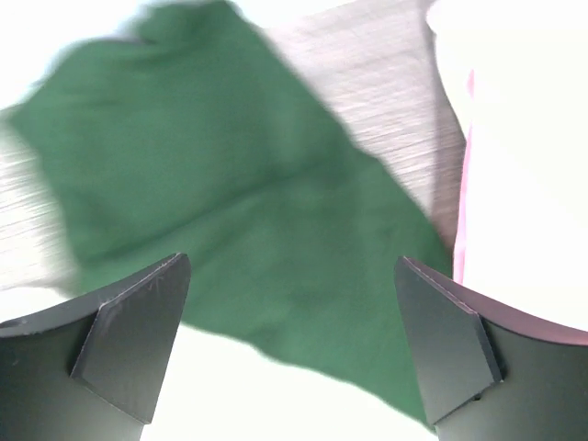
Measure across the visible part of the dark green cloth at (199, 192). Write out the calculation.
True span: about 33.1 cm
Edge pixels: (70, 55), (407, 413)
Span in pixels = sqrt((407 - 70)^2 + (413 - 55)^2) = 492 px
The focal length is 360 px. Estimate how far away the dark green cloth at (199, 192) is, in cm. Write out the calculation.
Depth = focal length * true span / span in pixels = 360 * 33.1 / 492 = 24.2 cm
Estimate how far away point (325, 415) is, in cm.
24.1
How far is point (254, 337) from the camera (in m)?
0.245
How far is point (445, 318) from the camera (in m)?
0.098
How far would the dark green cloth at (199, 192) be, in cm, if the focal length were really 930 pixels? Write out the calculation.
Depth = focal length * true span / span in pixels = 930 * 33.1 / 492 = 62.6 cm
